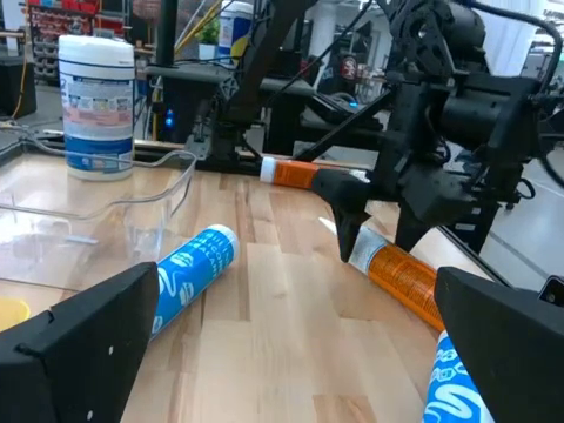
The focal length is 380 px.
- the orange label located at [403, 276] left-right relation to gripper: right
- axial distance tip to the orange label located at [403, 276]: 250mm
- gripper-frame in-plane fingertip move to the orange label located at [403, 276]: right: 129mm, down: 137mm
